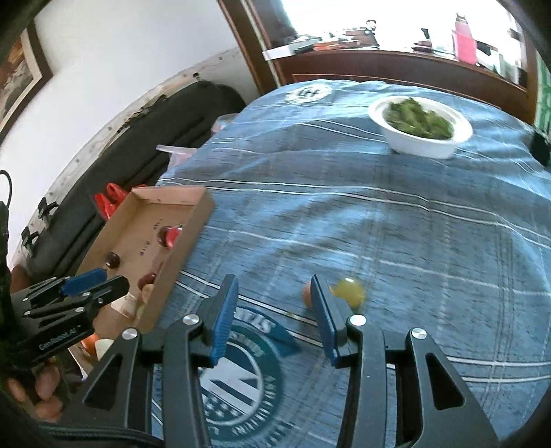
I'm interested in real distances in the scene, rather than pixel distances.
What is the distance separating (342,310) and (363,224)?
132 millimetres

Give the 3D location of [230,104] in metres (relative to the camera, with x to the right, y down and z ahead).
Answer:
(-0.253, -0.738, 1.104)

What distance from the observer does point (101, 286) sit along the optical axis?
0.129 meters

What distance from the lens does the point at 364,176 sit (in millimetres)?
236

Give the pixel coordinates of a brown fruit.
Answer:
(305, 293)

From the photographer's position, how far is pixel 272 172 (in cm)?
29.7

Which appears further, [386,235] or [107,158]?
[107,158]

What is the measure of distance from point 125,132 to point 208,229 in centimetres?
116.5

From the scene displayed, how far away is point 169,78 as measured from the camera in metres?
1.004

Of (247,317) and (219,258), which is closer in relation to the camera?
(247,317)

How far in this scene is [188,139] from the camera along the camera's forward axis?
103.8cm

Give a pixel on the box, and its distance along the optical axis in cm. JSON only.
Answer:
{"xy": [193, 214], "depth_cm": 25.1}

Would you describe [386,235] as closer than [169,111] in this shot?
Yes

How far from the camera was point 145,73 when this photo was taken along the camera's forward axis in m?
0.895

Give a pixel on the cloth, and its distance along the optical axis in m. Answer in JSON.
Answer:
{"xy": [379, 224], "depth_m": 0.192}

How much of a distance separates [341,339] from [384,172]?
0.220m

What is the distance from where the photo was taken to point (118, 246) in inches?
11.94

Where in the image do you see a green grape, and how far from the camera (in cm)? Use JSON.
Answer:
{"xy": [350, 292], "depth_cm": 14.8}

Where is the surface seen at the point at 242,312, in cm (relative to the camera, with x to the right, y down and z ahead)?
(-2.8, 7.8, 18.3)

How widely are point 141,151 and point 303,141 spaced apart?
1012 mm

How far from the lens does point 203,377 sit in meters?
0.150
